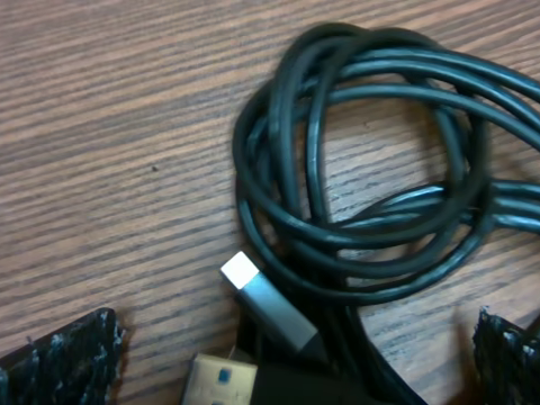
(1) what is distance of the silver plug at [267, 297] to the camera
Solution: About 9.1 cm.
(2) Gripper-frame vertical error to the silver plug at [267, 297]?
Solution: Target offset 1.1 cm up.
(3) What side-to-side motion aligns the claw with the silver plug at [267, 297]?
Solution: Just about 0.8 cm left.
